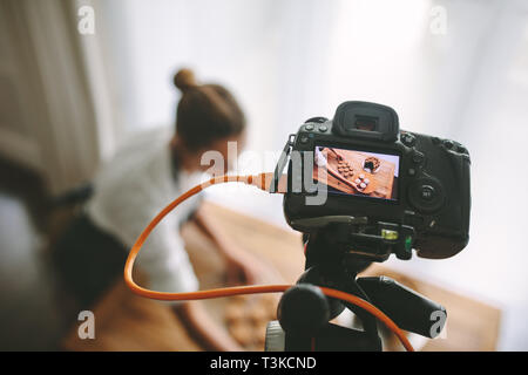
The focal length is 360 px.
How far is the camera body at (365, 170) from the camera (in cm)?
35.7
